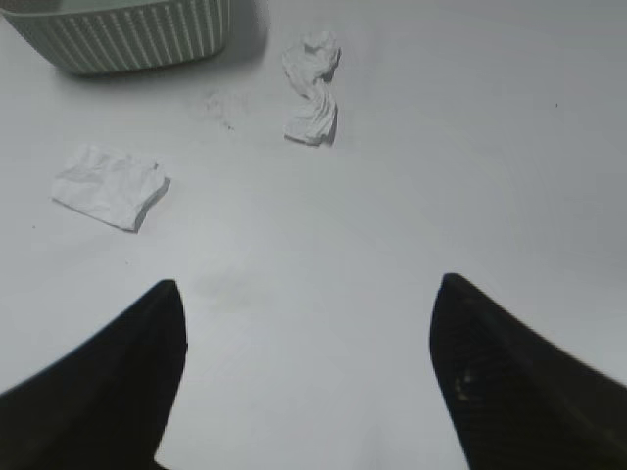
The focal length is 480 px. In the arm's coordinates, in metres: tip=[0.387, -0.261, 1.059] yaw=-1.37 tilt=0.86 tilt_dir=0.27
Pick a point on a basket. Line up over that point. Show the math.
Basket: at (128, 40)
Going straight down, the gripper lands at: (331, 398)
Offset right in the image ≈ -0.169 m
Offset up in the image ≈ 0.295 m
Image right, in the arm's axes = (cos(yaw), sin(yaw)) = (cos(-1.37), sin(-1.37)) = (0.199, -0.980)
Image up, in the arm's axes = (-sin(yaw), cos(yaw)) = (0.980, 0.199)
Move = offset right × image right + offset up × image up = -0.169 × (0.199, -0.980) + 0.295 × (0.980, 0.199) = (0.255, 0.224) m
Goal = tip + move = (0.387, -0.261) + (0.255, 0.224) = (0.642, -0.037) m
Distance to move = √(0.255² + 0.224²) = 0.339 m
Lined up to begin with (within 0.02 m)? 0.339 ≥ 0.02, so no
